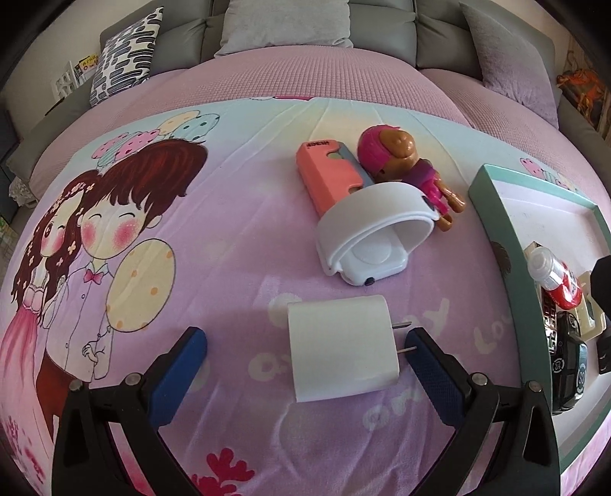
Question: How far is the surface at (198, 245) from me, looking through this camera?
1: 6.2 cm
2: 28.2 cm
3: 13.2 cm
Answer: 3

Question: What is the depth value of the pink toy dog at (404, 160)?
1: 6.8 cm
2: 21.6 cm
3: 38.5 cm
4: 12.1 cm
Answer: 4

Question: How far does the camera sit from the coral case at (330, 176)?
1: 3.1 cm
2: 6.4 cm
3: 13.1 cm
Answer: 3

